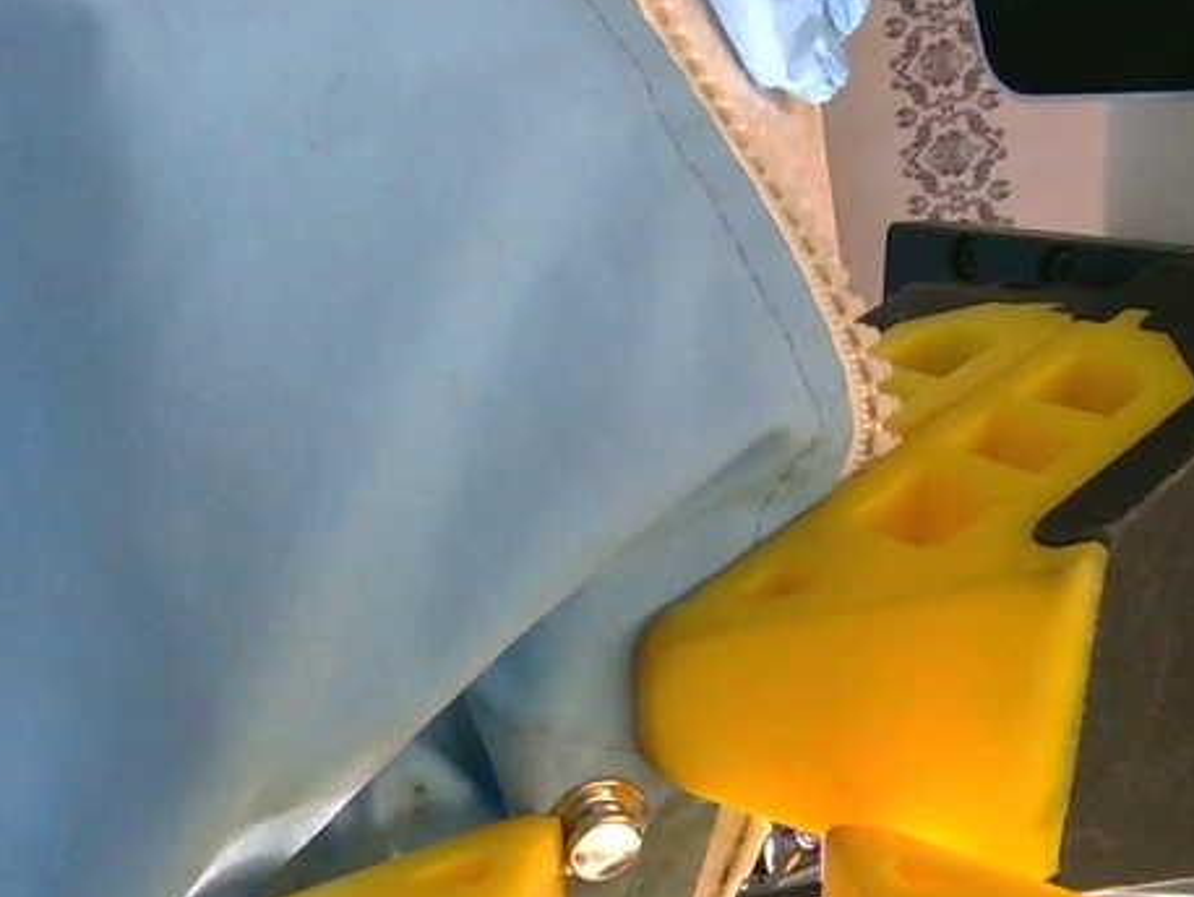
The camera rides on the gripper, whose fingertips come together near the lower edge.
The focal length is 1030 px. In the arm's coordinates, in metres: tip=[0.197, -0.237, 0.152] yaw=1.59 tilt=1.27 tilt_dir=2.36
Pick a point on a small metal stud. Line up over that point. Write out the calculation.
Small metal stud: at (603, 825)
Spot straight below the gripper: (651, 871)
Gap right in the picture ≈ -0.007 m
Gap up in the picture ≈ 0.004 m
Picture right, in the arm's axes = (cos(yaw), sin(yaw)) = (cos(1.59), sin(1.59)) = (-0.019, 1.000)
Picture up, in the arm's axes = (-sin(yaw), cos(yaw)) = (-1.000, -0.019)
Move = gap right × picture right + gap up × picture up = -0.007 × (-0.019, 1.000) + 0.004 × (-1.000, -0.019) = (-0.004, -0.007) m
Target = tip + move = (0.197, -0.237) + (-0.004, -0.007) = (0.193, -0.244) m
Length of the move = √((-0.004)² + (-0.007)²) = 0.008 m
Lined up before the move (within 0.02 m)? 0.008 < 0.02, so yes
